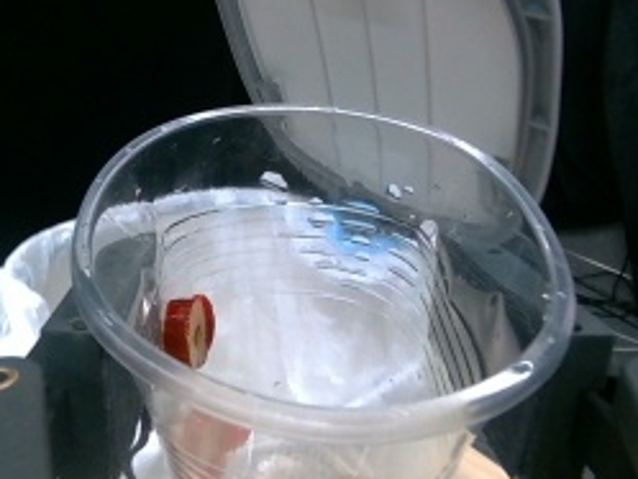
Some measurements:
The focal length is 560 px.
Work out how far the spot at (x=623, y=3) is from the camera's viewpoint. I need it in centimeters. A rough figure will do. About 202 cm.
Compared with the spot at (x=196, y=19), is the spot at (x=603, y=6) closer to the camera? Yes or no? No.
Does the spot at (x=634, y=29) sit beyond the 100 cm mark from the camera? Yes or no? Yes.
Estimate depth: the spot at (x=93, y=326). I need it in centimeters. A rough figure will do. About 7 cm.
